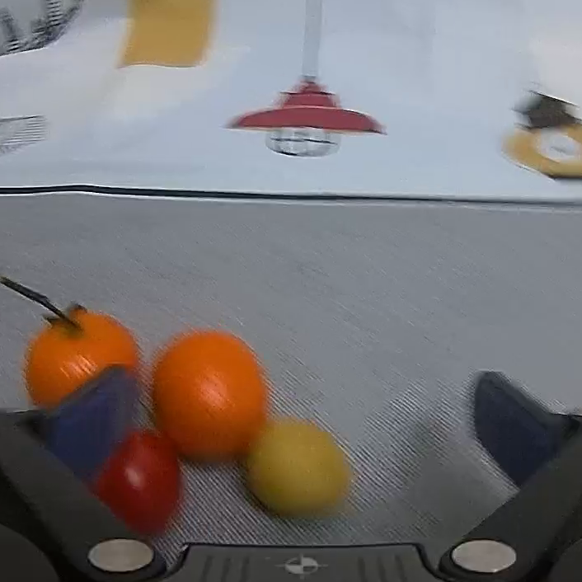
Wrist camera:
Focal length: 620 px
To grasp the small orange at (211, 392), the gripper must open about 32mm.
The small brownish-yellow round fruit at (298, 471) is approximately 27mm in width.
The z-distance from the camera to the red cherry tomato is 148mm.
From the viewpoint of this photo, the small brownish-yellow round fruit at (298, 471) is 151mm away.
